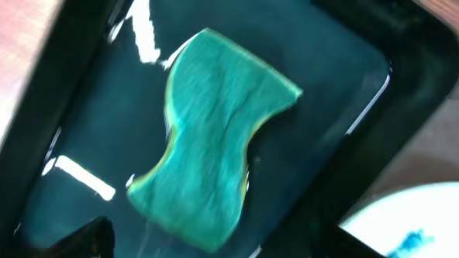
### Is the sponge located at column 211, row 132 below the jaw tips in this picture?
No.

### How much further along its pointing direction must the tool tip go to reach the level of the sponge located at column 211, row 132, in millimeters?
58 millimeters.

